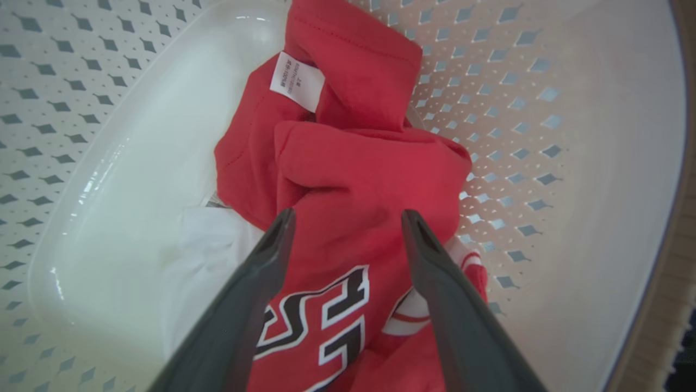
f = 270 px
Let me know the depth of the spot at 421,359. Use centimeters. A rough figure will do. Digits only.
10
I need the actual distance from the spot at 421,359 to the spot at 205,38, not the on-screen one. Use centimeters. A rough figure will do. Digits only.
20
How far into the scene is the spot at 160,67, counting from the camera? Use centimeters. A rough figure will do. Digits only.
15
